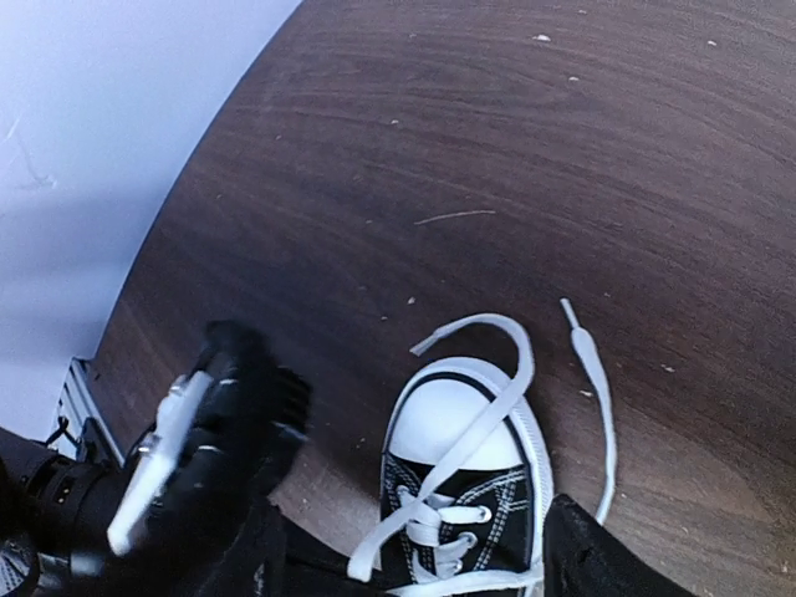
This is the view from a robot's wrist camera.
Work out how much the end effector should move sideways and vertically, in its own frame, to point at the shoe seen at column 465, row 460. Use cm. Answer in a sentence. The alignment correction needed for the shoe seen at column 465, row 460 in the end effector's frame is 2.7 cm to the right and 6.0 cm down.
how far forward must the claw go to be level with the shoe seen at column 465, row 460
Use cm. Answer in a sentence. Along the tool axis, the shoe seen at column 465, row 460 sits beyond the tool tip by 7.9 cm.
